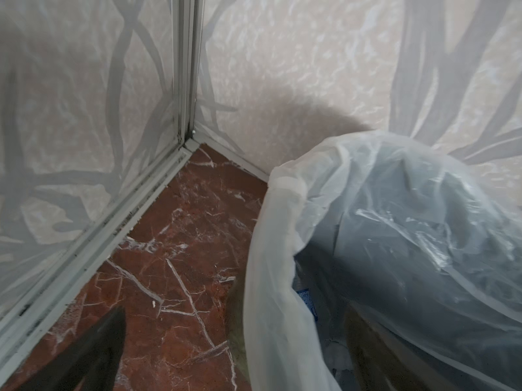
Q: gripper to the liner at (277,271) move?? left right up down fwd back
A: 0.024 m right, then 0.004 m up, then 0.023 m forward
